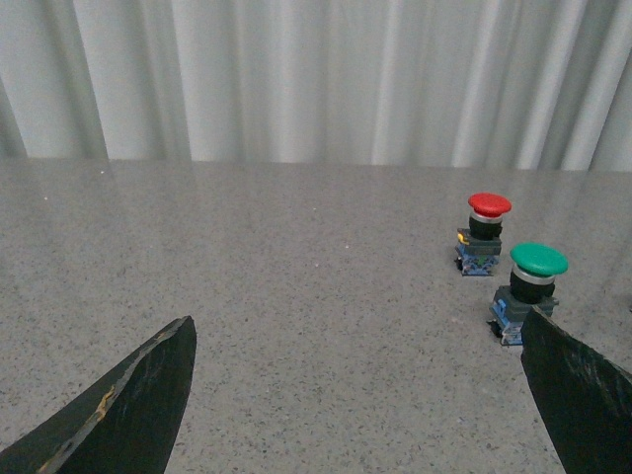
Estimate the left/right move needed to align the gripper with the green button seen at 540,261. (in meters)
About 0.151 m right, I think.
How far am I from the red-capped button seen at 488,204, measured at the fingertips? (in meters)
About 0.300 m.
Would moving the gripper 0.1 m in its pointing direction leave it still before the green button seen at 540,261?
yes
